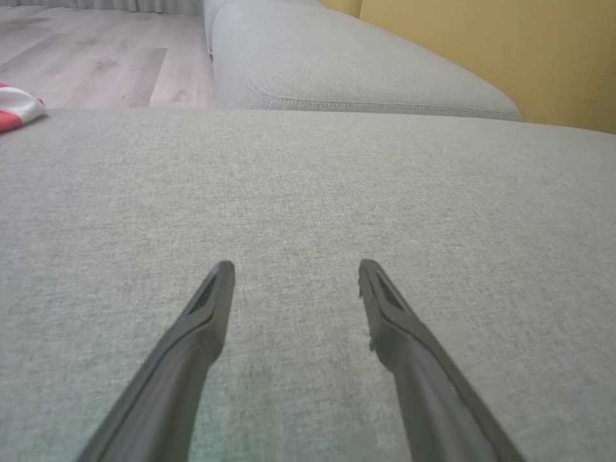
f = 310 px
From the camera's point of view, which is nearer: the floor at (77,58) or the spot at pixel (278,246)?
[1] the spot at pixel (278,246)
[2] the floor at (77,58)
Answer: [1]
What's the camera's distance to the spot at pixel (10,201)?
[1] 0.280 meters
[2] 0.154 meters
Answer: [2]
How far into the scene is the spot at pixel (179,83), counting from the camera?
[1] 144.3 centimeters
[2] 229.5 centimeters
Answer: [1]
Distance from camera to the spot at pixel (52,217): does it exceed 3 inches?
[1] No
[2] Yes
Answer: [2]
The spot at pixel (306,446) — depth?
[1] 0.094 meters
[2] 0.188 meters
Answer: [1]
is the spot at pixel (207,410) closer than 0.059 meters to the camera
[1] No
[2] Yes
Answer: [1]
